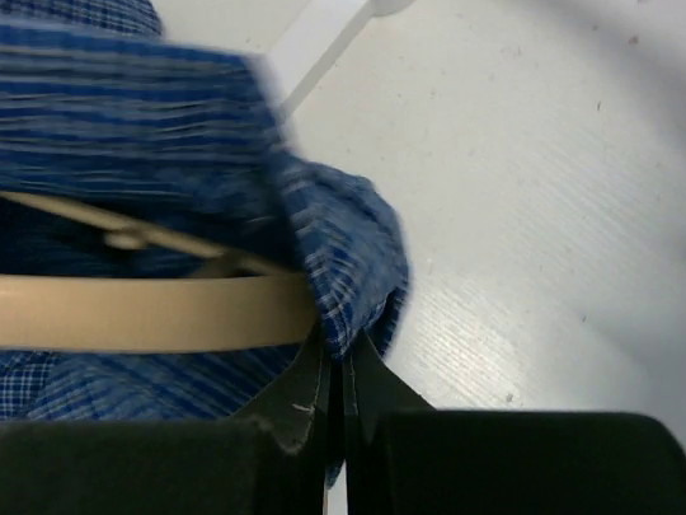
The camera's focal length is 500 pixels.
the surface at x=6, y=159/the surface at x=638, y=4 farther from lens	the surface at x=638, y=4
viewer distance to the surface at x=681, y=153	11.8 in
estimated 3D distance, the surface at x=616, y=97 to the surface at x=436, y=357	7.7 in
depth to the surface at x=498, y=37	12.5 in
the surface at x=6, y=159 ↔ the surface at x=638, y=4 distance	13.9 in
